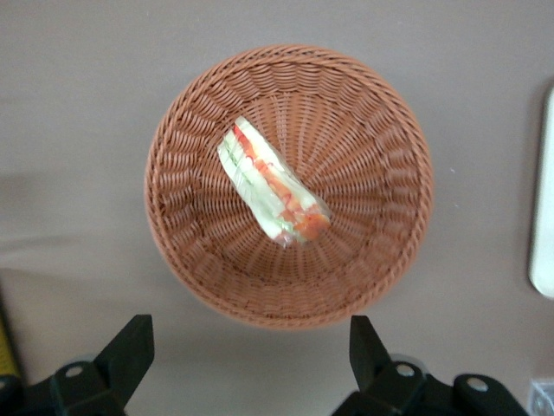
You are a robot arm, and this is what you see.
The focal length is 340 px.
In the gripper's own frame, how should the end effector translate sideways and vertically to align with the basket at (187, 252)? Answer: The in-plane displacement from the gripper axis to the basket at (187, 252) amounts to 88 mm left and 26 mm down.
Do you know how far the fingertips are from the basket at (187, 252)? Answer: The fingertips are 226 mm from the basket at (187, 252).
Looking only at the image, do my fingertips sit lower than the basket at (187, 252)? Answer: Yes.
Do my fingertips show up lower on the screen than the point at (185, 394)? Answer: No.
